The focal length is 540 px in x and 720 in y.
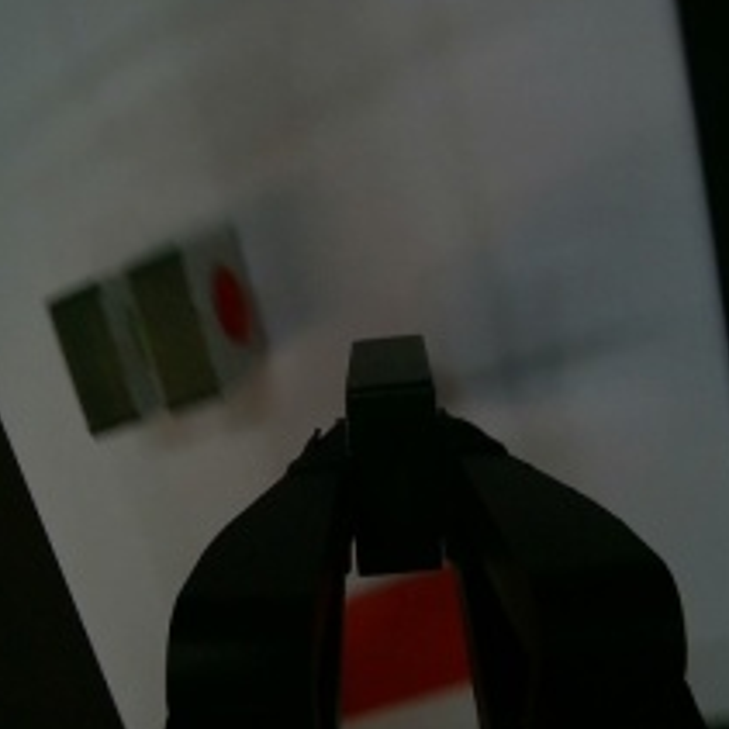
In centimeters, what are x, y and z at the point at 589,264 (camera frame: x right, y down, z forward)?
(6.8, -2.3, 16.4)

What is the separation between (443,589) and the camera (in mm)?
206

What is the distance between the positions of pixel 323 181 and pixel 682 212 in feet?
0.36

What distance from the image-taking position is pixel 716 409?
16.5cm

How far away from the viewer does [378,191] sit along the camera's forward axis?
17.6cm

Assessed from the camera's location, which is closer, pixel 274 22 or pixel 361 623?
pixel 274 22

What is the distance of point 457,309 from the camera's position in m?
0.18

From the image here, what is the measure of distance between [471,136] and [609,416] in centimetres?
8.0

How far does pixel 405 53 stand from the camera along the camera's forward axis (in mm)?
164

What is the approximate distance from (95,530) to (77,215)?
109mm

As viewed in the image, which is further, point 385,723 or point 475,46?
point 385,723

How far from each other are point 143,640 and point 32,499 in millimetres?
72

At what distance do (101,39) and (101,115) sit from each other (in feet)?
0.06

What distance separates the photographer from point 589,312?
0.550 feet

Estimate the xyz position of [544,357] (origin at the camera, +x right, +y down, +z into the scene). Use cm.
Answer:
(5.8, -0.2, 17.4)

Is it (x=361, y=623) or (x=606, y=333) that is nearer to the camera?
(x=606, y=333)

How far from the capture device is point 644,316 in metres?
0.16

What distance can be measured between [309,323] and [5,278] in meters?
0.14

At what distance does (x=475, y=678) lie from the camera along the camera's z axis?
0.351 feet

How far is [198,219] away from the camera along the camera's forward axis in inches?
7.67

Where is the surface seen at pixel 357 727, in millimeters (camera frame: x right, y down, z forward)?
(-3, 118, 232)
